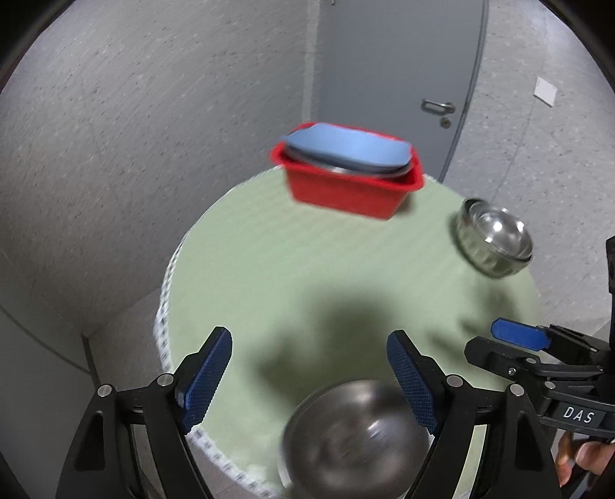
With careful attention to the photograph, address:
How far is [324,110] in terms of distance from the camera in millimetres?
1094

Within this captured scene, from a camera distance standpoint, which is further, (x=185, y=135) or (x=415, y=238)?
(x=185, y=135)

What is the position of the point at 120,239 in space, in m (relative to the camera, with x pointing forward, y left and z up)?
(0.911, 0.870, 0.090)

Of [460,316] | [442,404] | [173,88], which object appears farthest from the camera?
[173,88]

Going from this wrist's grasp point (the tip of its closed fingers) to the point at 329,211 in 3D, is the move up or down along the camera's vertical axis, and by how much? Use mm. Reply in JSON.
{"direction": "up", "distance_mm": 115}

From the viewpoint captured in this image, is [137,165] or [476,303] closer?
[476,303]

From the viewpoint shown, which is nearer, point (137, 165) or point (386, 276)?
point (386, 276)

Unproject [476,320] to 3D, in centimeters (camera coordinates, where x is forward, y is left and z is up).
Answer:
(27.7, -25.9, -9.3)

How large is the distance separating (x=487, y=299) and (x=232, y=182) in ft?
3.746

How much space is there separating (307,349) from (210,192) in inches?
40.68

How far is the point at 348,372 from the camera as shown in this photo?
9.75 inches

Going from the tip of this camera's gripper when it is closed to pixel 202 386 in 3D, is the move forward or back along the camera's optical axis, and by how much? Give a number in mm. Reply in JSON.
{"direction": "back", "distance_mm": 60}

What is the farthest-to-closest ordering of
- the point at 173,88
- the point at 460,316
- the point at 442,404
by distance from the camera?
the point at 173,88 > the point at 460,316 > the point at 442,404

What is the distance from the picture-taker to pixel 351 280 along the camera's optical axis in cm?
32.7

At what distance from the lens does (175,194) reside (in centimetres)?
97.1

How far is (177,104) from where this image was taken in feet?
2.282

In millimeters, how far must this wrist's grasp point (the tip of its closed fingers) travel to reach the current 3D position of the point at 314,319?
167

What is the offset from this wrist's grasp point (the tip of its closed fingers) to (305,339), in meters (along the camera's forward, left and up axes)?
(0.143, -0.005, -0.063)

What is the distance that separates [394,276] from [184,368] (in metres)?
0.311

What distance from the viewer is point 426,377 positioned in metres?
0.070

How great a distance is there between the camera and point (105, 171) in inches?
26.46

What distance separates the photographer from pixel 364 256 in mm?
350

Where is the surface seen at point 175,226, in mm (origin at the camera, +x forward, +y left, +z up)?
(1086, 632, 160)

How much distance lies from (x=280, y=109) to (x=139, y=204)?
0.783 metres

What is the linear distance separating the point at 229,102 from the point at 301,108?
376 millimetres

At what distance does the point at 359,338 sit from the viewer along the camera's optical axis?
0.897 ft

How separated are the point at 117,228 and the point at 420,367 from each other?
121.2 cm
